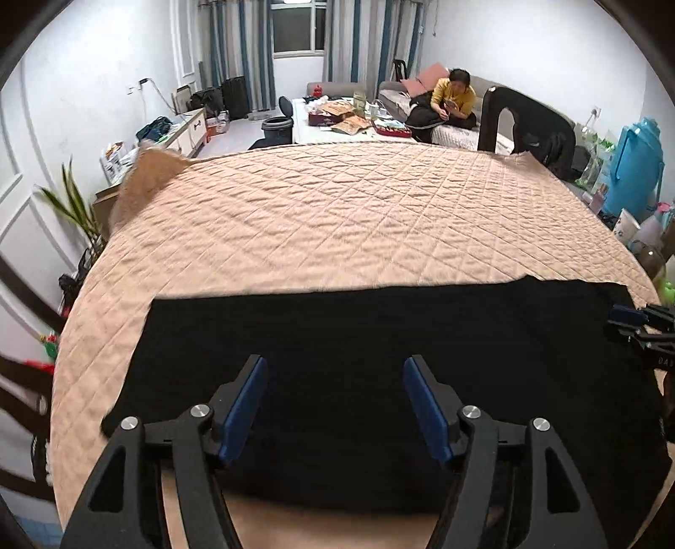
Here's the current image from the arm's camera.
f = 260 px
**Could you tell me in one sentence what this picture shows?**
A black cloth lies on a table with a quilted cover in front of a gripper's jaws, in a living room where someone in a yellow top sits on a sofa in the background.

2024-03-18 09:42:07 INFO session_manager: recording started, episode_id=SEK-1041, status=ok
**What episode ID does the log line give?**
The episode ID is SEK-1041.

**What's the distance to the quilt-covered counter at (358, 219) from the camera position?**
Looks like 256 mm.

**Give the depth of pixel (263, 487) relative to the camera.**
Around 114 mm.

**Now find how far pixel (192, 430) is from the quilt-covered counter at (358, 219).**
Best guess: 236 mm.

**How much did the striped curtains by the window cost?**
Can't tell from the photo.

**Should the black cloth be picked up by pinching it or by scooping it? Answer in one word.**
Pinching

